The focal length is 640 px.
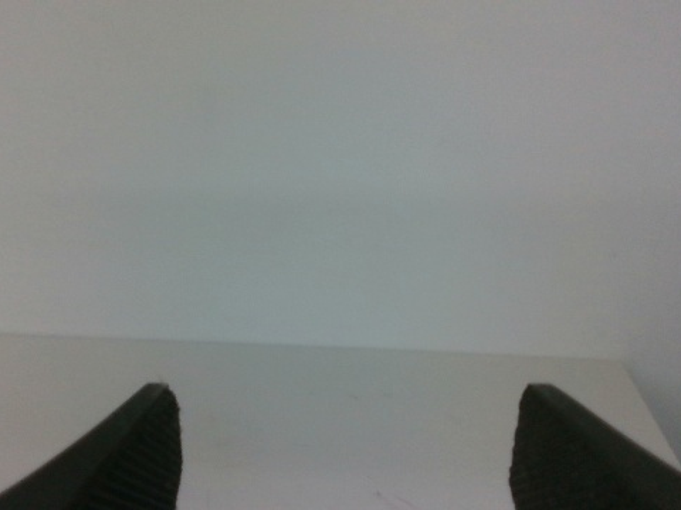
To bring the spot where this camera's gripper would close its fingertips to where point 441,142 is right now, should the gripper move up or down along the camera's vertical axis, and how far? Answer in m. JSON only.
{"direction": "up", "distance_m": 0.138}

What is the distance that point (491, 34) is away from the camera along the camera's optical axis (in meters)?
0.574

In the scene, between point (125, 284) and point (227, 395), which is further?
point (125, 284)

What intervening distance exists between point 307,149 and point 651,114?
308 mm

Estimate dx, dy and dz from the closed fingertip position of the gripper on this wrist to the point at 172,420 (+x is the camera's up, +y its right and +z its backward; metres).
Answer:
(0.004, -0.030, 0.010)

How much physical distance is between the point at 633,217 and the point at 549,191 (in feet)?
0.263

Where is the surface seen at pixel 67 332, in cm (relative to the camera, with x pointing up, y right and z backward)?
(-8.7, -30.6, -70.5)

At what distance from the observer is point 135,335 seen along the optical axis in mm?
700

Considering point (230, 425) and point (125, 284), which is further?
point (125, 284)

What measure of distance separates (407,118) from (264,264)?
205 mm

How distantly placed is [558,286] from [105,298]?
0.471m

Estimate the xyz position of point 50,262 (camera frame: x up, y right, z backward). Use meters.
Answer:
(-0.008, -0.313, -0.678)

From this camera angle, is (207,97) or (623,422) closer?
(623,422)

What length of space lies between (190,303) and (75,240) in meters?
0.138

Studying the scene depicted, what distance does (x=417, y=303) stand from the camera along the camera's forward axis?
0.660m

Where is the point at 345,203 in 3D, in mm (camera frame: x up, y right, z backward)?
(51, 5, -632)

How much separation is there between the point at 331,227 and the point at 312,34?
183 millimetres

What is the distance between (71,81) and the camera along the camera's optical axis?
0.612 meters

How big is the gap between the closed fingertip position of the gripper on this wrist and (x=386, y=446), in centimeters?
42.7

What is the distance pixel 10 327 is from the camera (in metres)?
0.708

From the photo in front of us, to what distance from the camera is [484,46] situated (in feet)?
1.893

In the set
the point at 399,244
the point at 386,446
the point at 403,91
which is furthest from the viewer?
the point at 399,244

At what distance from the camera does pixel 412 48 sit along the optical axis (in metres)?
0.581

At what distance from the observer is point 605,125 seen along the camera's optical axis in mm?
591

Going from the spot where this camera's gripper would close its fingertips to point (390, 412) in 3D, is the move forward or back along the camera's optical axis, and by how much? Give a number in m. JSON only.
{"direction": "forward", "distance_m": 0.454}

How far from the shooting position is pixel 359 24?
577mm

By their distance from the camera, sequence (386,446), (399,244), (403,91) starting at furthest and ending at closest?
(399,244) > (403,91) > (386,446)
